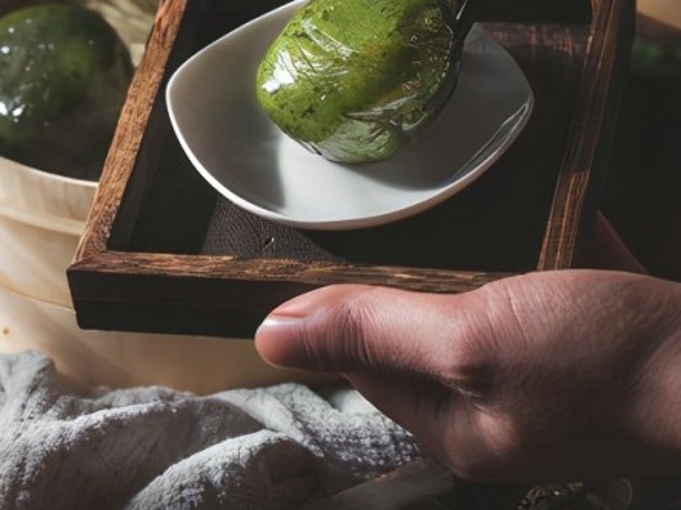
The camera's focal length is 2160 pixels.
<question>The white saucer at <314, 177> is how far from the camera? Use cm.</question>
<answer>57.4</answer>
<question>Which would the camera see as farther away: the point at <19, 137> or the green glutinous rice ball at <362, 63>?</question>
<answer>point at <19, 137></answer>
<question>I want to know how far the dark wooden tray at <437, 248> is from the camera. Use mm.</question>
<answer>560</answer>
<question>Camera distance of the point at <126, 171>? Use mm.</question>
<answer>557</answer>
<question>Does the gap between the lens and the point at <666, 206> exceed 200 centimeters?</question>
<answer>no</answer>
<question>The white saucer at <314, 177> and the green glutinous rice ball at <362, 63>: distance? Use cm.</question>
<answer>3.9</answer>
